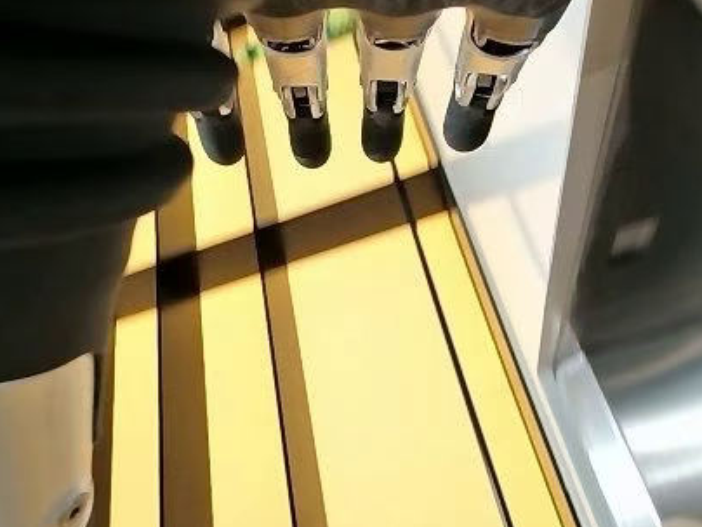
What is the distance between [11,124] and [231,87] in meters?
0.026

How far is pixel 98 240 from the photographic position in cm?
6.1

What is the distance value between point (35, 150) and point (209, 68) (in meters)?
0.021

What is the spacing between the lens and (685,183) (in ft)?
0.891

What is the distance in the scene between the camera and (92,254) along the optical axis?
0.061 m

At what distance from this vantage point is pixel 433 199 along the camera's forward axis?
92.3 cm

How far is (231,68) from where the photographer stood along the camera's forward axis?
0.068 meters

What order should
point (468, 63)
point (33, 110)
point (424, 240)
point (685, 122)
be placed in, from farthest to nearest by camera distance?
point (424, 240) > point (685, 122) > point (468, 63) > point (33, 110)

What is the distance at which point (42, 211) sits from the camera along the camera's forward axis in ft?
0.176

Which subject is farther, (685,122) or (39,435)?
(685,122)

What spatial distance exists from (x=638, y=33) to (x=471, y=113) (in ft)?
0.253

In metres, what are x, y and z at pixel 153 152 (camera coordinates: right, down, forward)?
(-0.023, -0.013, 0.063)

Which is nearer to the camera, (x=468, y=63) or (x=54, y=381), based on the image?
(x=54, y=381)

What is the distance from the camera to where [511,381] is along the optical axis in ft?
2.535

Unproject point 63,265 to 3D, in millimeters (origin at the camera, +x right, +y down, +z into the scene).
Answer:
(-32, 0, 59)

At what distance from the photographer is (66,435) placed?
69mm
